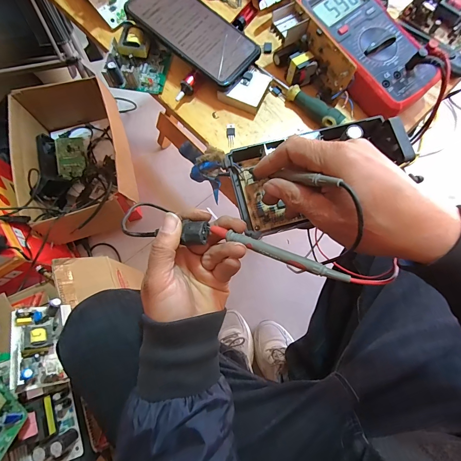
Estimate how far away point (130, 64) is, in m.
0.35
